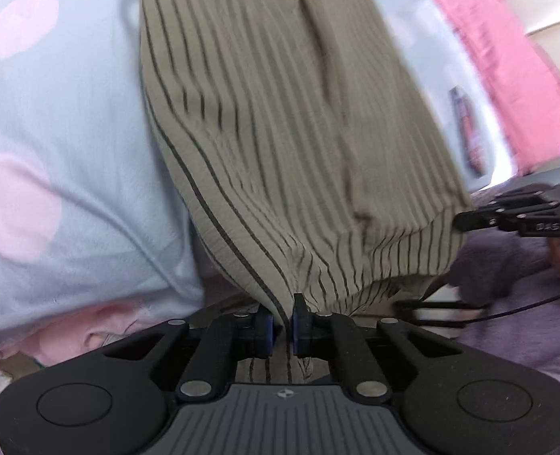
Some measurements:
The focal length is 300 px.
Find the depth of the spot at (x=98, y=453). I need it in inches. Digits only.
1.4
depth of the spot at (x=361, y=71) relative to the spot at (x=268, y=321), how much more
I need it in inches. Digits only.
5.7
So how far is the spot at (x=268, y=321) from the spot at (x=227, y=169)? I need it in inches. Digits only.
3.7
Find which of the spot at (x=227, y=169) and the spot at (x=451, y=127) lies farther from the camera.
spot at (x=451, y=127)
Camera-to-spot at (x=233, y=452) range? I need it in inches. Digits only.
1.7
The spot at (x=211, y=125) — depth? I need it in inches. Digits only.
6.7
